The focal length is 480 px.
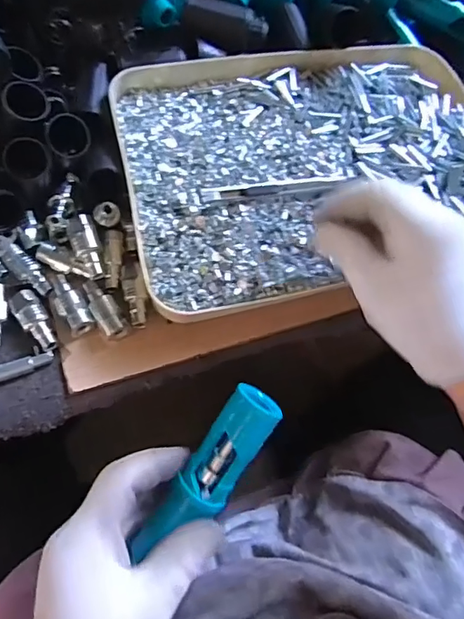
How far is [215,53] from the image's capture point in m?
0.421

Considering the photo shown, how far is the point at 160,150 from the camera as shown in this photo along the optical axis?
0.395m

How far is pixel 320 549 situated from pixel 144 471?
323 millimetres

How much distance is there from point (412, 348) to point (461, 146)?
0.752ft

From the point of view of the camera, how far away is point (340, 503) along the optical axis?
54.5cm

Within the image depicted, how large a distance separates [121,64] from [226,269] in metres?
0.209

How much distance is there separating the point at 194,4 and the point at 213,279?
25.8 cm

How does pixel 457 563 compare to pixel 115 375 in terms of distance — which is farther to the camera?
pixel 457 563

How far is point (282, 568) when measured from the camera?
1.424 feet

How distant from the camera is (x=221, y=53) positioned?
1.394 feet

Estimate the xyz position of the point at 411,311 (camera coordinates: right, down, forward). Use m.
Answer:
(0.104, 0.000, 0.294)

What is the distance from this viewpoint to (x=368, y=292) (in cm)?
30.3

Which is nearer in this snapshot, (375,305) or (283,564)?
(375,305)

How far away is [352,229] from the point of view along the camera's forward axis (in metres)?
0.302

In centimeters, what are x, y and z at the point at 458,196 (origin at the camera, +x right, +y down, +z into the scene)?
(18.7, -9.6, 41.6)

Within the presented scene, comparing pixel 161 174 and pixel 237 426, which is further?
pixel 161 174

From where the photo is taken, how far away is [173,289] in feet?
1.123

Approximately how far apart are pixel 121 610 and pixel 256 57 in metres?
0.424

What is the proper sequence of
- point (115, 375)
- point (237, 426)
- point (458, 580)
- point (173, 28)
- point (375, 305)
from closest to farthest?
point (237, 426), point (375, 305), point (115, 375), point (173, 28), point (458, 580)

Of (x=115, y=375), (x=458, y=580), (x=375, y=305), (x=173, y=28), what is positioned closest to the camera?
(x=375, y=305)

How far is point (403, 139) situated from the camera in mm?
431

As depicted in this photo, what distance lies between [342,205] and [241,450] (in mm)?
157

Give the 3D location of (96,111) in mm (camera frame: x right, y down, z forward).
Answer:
(-114, -166, 384)
